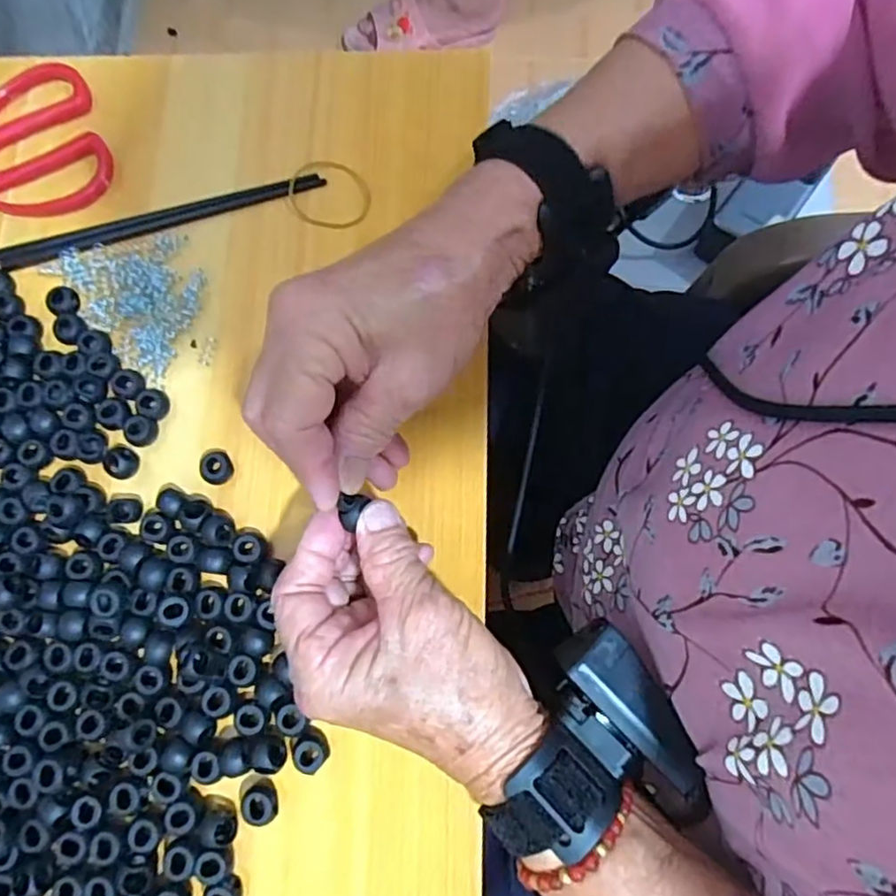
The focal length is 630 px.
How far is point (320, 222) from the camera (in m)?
0.379
